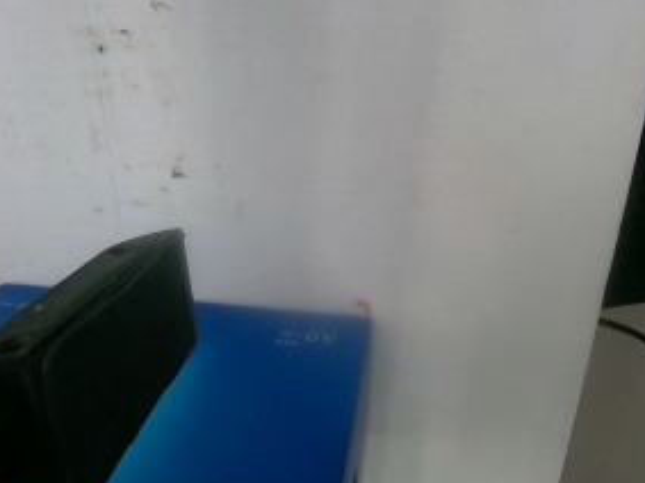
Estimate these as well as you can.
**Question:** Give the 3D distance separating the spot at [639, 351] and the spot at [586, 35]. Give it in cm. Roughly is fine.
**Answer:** 100 cm

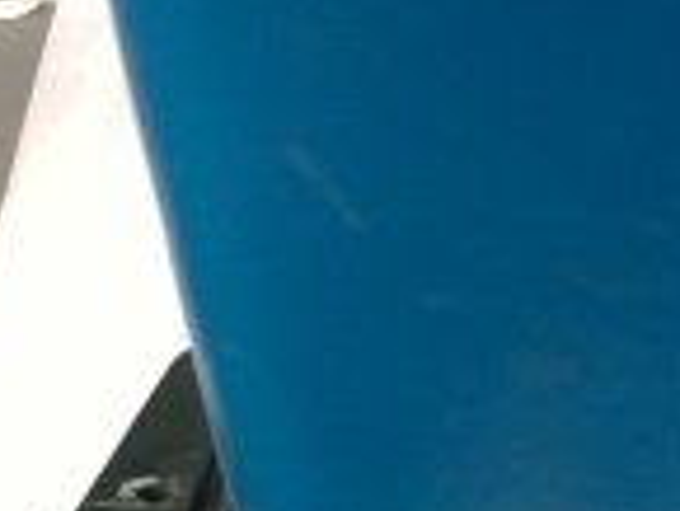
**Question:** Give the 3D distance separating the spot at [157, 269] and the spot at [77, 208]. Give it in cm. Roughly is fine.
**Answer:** 4 cm

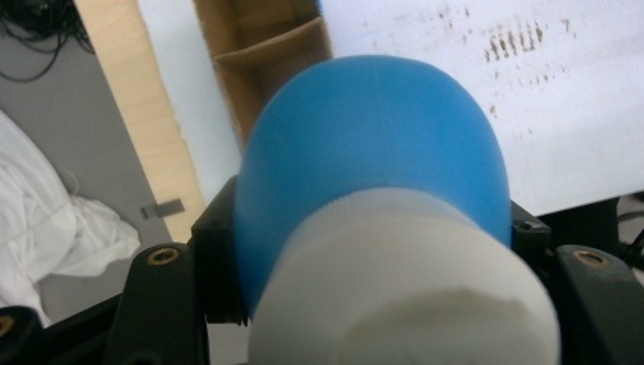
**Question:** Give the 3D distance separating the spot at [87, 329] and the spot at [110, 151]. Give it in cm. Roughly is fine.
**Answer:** 133 cm

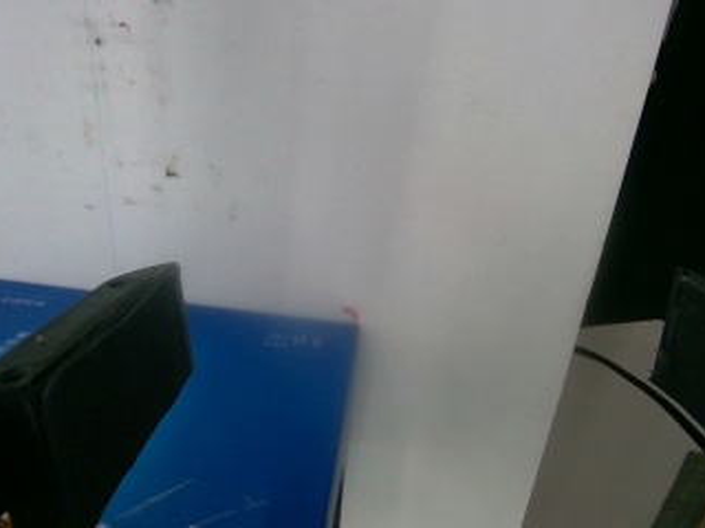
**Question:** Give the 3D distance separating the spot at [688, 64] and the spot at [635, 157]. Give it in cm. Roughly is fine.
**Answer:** 8 cm

